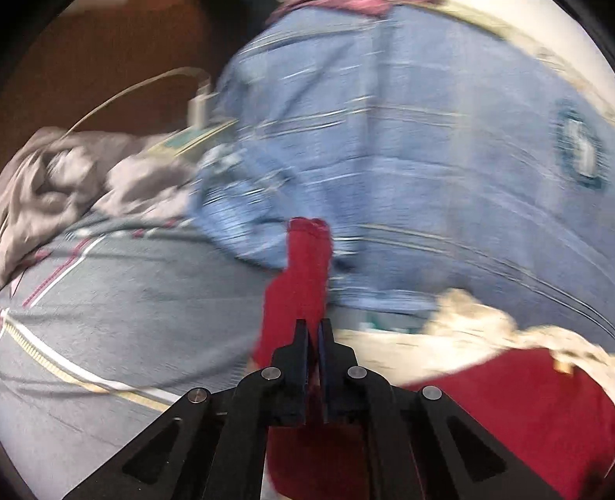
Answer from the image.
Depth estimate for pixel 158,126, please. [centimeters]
26.2 centimeters.
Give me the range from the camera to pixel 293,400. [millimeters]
67 millimeters.
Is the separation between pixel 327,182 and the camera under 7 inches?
No.
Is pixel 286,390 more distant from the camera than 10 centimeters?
No.
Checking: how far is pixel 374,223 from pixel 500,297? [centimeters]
17.1 centimeters.
